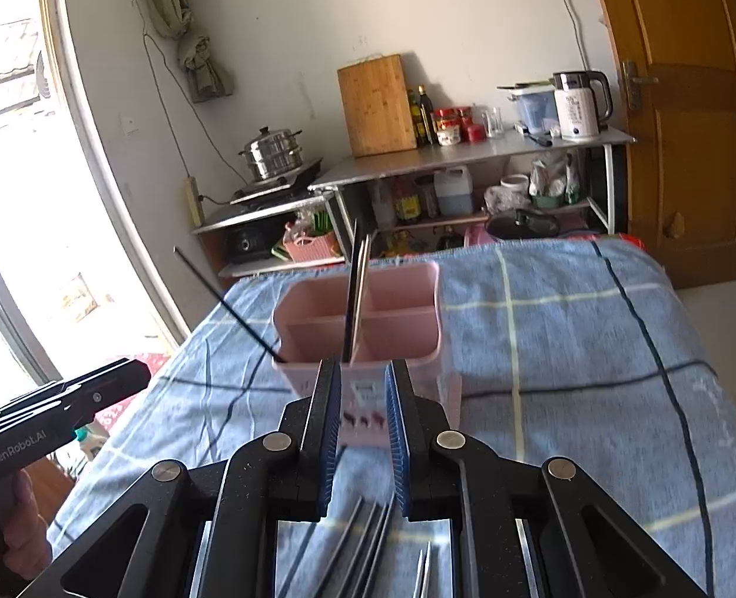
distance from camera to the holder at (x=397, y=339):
0.309 m.
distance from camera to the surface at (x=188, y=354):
0.563 m.
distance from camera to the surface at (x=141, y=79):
1.157 m.
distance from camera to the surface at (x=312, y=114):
1.580 m.
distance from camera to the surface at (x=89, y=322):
2.986 m.
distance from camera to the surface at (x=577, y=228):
1.257 m.
